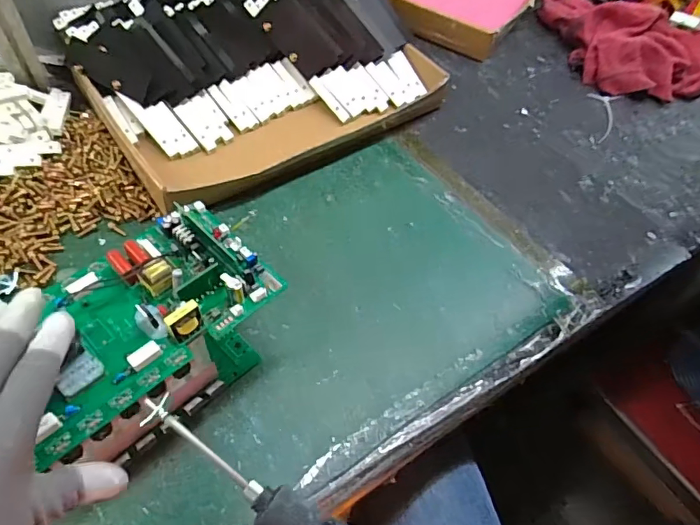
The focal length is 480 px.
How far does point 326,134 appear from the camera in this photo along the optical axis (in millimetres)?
646

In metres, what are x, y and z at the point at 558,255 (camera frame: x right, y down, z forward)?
(0.234, -0.006, 0.557)

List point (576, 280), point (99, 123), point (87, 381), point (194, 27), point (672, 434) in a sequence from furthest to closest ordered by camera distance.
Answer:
point (672, 434)
point (194, 27)
point (99, 123)
point (576, 280)
point (87, 381)

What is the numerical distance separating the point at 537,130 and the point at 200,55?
1.530ft

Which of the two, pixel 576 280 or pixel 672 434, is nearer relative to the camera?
pixel 576 280

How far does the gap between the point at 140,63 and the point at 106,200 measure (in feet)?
0.622

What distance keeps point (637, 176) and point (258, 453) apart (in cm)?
58.4

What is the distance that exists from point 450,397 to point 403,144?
348mm

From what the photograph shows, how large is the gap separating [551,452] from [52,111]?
47.25 inches

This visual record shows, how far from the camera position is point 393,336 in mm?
479

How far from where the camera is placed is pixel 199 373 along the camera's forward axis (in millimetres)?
410

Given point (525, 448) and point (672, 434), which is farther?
point (525, 448)

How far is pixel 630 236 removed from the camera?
0.583 metres

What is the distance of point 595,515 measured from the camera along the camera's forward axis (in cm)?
111.0

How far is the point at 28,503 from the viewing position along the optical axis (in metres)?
0.237

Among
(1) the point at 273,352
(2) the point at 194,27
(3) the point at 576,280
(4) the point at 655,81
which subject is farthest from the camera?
(4) the point at 655,81

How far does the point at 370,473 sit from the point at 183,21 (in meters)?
0.607

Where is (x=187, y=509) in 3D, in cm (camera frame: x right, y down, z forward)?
(-13.2, 20.0, 37.1)

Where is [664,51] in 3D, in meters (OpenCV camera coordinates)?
(0.449, -0.299, 0.736)

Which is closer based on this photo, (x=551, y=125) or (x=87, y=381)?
(x=87, y=381)

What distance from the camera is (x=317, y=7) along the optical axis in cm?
67.3

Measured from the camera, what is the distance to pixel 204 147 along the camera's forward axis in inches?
23.40

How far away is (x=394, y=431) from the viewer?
425mm
